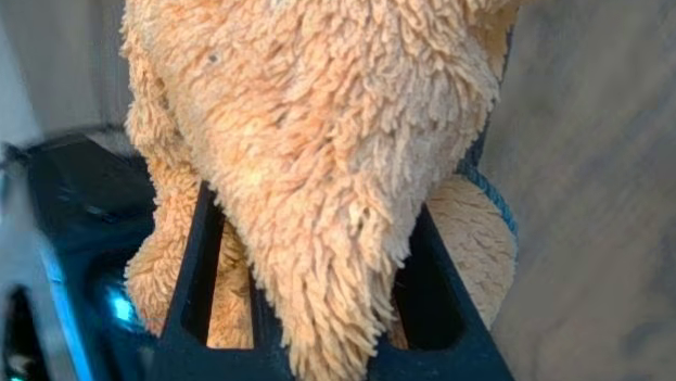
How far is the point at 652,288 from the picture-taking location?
337 millimetres

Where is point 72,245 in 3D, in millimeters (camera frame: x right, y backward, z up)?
(-138, -350, -29)

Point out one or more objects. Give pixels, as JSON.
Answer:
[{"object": "cloth", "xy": [349, 45]}]

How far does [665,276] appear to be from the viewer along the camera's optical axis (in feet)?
1.09

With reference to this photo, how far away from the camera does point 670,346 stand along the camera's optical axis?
335 mm

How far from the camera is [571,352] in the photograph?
1.236 feet

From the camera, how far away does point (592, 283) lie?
1.186ft

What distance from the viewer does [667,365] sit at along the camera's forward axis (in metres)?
0.34

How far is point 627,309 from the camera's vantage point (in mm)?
349

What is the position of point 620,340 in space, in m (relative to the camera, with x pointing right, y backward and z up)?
(0.131, -0.354, -0.070)

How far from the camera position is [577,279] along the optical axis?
368 mm
